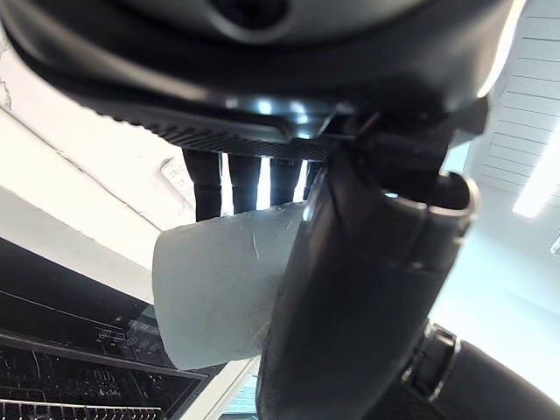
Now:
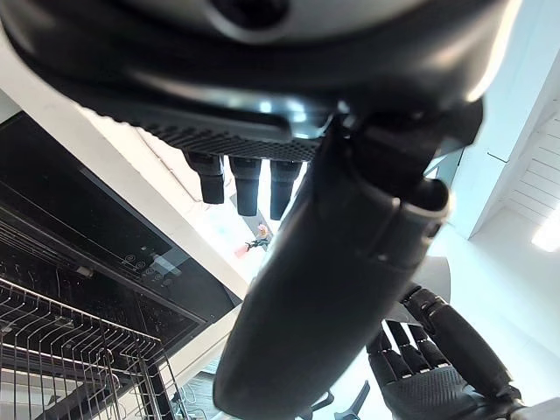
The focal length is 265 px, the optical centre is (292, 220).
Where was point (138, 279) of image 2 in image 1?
[120, 354]
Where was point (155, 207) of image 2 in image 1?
[121, 274]
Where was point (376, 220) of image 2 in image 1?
on the gripper
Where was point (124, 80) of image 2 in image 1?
on the gripper
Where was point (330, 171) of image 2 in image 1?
on the gripper
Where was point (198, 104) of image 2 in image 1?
on the gripper
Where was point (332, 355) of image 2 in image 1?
on the gripper
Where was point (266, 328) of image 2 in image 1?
on the gripper
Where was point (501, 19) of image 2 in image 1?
on the gripper
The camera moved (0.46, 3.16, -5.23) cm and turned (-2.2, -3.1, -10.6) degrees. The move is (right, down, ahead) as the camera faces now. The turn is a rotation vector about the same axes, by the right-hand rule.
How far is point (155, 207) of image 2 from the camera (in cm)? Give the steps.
Same point in image 1: (121, 274)
Lens distortion: small
Corrected for the turn = (121, 274) rotated by (2.2, 3.1, 10.6) degrees = (136, 232)
Parallax in y = 232 - 207 = 25 px
Pixels from centre = 232 - 220 = 12 px
Depth = (focal length · move down - pixels from centre · move ahead) / parallax = (265 · 3.16 - 12 · (-5.23)) / 25 = (837.4 - (-62.76)) / 25 = 900.16 / 25 = 36.0 cm
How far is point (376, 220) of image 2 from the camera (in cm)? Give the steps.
Same point in image 1: it moves with the camera, so can't triangulate
Estimated depth ≈ 5.4 cm
